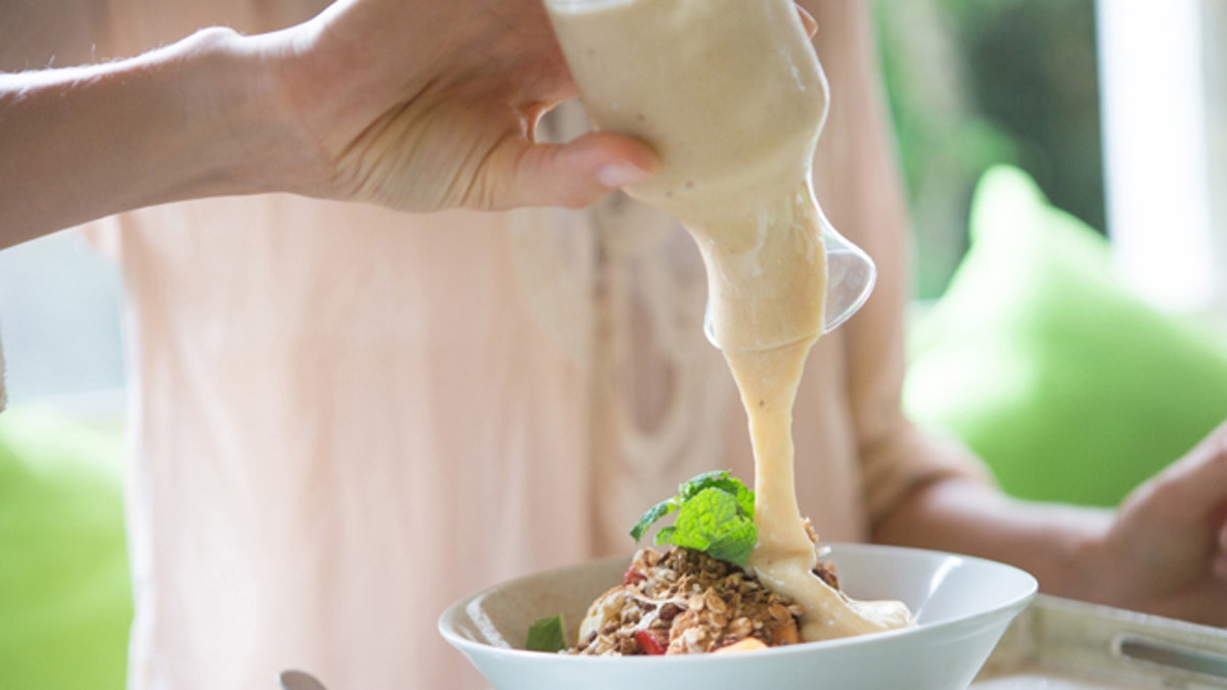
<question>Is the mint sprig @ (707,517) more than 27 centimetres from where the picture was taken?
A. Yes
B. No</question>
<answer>A</answer>
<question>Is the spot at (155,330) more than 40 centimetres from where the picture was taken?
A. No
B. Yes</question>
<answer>B</answer>
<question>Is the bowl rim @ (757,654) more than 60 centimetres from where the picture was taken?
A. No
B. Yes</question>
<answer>A</answer>
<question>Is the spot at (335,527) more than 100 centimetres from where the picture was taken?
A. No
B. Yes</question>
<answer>A</answer>
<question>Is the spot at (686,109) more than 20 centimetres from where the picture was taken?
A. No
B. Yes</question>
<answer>B</answer>
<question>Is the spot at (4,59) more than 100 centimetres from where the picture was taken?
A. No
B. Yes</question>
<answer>A</answer>
